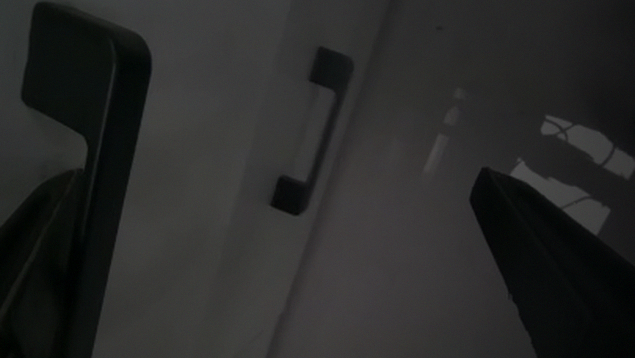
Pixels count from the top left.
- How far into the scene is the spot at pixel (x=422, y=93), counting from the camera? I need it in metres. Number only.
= 0.510
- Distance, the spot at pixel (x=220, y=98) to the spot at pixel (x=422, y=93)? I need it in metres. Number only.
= 0.317
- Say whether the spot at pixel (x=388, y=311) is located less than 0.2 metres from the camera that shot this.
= no
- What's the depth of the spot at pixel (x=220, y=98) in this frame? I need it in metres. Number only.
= 0.230
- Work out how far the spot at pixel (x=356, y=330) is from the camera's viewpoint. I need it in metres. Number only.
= 0.561
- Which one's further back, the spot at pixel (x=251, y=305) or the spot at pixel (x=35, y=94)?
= spot at pixel (x=251, y=305)
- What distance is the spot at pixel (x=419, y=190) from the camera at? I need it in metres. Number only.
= 0.522
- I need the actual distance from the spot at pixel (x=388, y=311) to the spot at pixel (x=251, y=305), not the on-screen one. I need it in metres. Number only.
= 0.209
